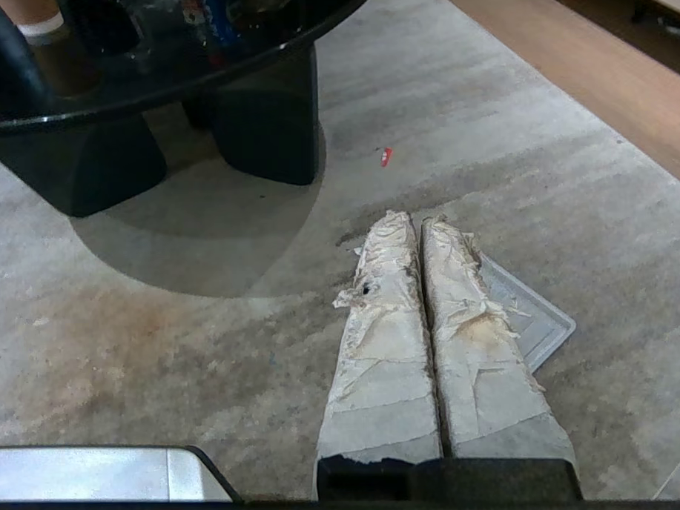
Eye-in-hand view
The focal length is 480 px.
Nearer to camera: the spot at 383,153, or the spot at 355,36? the spot at 383,153
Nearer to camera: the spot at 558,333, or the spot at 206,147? the spot at 558,333
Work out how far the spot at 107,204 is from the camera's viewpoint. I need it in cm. 111.0cm
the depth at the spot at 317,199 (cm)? 105.4cm
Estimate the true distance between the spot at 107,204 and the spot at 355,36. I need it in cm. 90.3cm
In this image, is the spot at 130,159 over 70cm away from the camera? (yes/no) yes
